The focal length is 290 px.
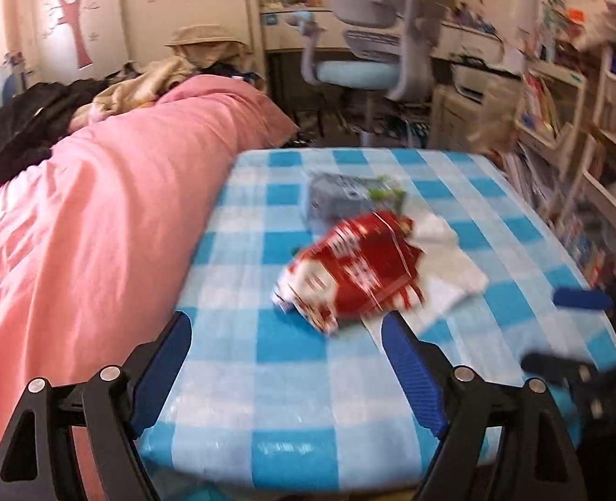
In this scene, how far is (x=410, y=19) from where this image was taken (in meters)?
0.519

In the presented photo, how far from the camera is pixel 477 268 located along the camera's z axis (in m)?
0.287

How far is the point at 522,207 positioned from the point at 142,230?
0.547 meters

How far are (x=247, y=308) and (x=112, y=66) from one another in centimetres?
147.5

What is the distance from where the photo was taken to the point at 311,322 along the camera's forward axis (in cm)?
22.8

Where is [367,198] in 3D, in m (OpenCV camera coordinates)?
(0.068, -0.058, 0.316)

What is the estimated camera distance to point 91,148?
1.478 ft

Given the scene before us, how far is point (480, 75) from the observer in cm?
87.7

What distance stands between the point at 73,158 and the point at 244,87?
51.0 centimetres

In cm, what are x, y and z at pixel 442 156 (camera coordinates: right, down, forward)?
(26.7, -18.0, 49.5)

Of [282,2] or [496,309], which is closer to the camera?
[496,309]

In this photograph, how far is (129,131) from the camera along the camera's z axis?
0.488 meters

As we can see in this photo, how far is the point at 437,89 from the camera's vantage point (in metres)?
1.194

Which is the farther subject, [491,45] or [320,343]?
[491,45]

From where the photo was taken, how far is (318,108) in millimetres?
1582

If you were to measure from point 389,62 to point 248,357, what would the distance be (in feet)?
2.773

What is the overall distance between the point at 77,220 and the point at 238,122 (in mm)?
420

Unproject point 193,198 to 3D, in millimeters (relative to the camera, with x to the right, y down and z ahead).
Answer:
(-148, -66, 344)

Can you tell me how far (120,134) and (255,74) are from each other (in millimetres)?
495

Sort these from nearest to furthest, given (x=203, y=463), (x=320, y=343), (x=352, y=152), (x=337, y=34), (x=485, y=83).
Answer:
(x=203, y=463)
(x=320, y=343)
(x=352, y=152)
(x=485, y=83)
(x=337, y=34)

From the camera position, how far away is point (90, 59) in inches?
34.55

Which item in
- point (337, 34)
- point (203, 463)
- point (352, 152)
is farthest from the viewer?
point (337, 34)

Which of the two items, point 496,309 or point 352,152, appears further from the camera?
point 352,152
